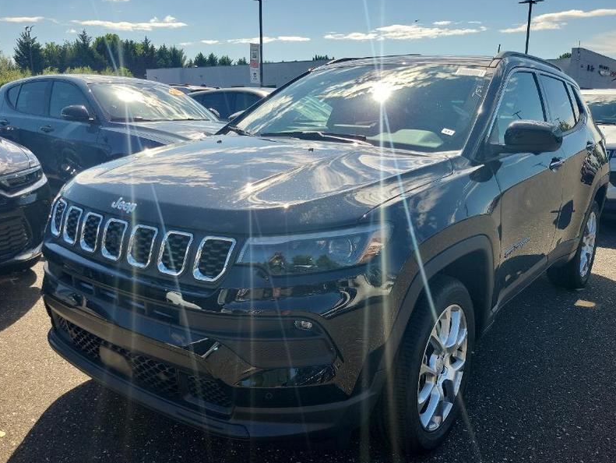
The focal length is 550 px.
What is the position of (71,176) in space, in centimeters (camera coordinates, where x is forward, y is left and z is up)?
(620, 266, 62)

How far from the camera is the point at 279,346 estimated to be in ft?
6.10

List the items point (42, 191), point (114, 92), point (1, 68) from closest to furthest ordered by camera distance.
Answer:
point (42, 191) < point (114, 92) < point (1, 68)

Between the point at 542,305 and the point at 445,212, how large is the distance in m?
2.60

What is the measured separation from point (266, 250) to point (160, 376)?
0.70 metres

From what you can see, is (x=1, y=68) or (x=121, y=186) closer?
(x=121, y=186)

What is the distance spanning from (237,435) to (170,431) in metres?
0.85

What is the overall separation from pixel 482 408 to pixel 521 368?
1.99 feet

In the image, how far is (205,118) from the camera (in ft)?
23.7

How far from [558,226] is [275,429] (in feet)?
8.62

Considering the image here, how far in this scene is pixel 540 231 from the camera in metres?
3.39

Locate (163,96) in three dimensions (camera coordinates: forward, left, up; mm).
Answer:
(7247, 1897, 1768)

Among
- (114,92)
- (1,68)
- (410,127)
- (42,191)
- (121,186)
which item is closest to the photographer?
(121,186)

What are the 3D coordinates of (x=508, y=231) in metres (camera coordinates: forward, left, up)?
(2.90, -1.04, 0.00)

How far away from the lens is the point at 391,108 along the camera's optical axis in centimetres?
303

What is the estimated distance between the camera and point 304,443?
196 centimetres

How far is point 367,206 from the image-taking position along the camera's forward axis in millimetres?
2021

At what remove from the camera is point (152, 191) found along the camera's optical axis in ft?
7.24

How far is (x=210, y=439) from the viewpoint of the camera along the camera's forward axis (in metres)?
2.57

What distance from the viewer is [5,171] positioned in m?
4.13

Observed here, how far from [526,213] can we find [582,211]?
1.40 m

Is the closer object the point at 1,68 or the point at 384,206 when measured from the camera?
the point at 384,206

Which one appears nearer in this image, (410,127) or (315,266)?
(315,266)
